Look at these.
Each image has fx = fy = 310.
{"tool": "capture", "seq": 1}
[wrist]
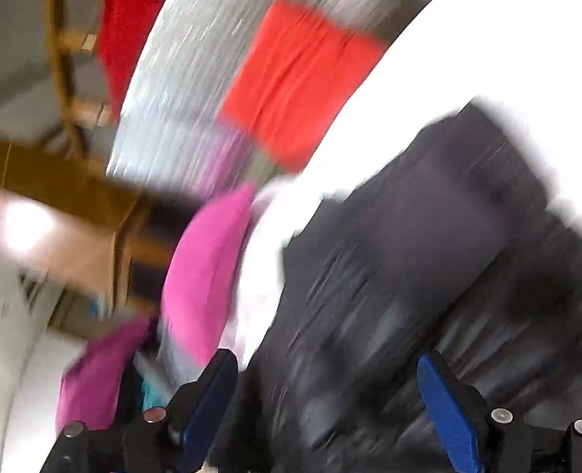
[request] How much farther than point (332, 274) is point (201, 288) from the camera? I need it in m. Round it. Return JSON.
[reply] {"result_m": 0.26}
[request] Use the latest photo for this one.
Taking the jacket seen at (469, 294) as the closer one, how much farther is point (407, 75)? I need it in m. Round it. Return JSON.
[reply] {"result_m": 0.22}
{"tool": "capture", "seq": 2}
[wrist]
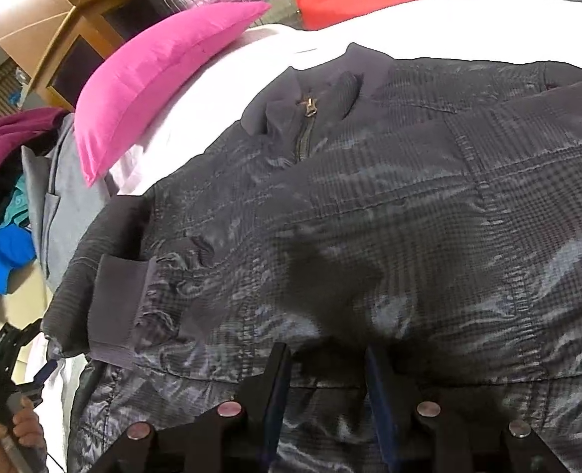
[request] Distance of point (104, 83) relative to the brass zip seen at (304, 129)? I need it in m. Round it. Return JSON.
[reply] {"result_m": 0.39}
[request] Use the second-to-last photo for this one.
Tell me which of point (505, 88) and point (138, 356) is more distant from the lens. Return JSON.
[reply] {"result": "point (138, 356)"}
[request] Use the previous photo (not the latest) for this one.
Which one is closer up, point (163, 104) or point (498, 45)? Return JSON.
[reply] {"result": "point (498, 45)"}
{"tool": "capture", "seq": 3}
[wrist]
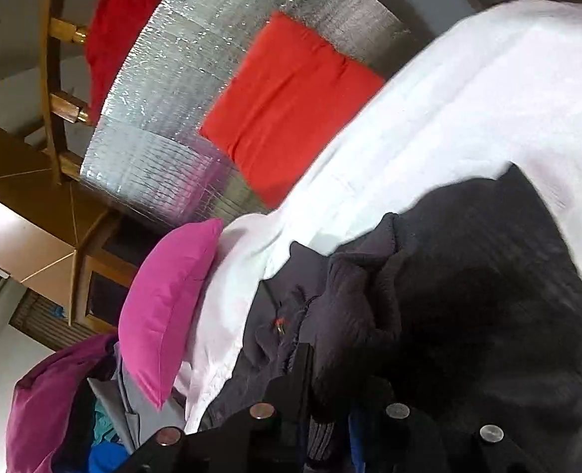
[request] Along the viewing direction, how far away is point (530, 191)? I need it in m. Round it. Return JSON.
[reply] {"result_m": 0.13}
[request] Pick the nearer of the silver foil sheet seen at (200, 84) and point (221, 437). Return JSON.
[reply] {"result": "point (221, 437)"}
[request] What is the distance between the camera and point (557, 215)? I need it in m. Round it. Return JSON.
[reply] {"result_m": 0.14}
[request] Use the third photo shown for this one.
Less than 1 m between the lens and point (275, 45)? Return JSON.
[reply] {"result": true}
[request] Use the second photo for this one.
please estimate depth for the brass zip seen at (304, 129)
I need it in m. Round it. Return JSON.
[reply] {"result_m": 0.25}
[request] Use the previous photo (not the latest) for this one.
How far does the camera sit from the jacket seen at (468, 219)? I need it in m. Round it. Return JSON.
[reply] {"result_m": 0.12}
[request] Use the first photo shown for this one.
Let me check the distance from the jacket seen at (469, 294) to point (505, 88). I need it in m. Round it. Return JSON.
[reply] {"result_m": 0.19}
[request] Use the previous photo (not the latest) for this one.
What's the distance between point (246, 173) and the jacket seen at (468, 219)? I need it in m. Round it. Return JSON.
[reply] {"result_m": 0.18}
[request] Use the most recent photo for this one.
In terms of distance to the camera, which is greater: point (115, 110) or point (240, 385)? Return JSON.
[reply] {"result": "point (115, 110)"}
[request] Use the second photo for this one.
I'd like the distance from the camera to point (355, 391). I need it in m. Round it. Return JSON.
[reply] {"result_m": 0.11}
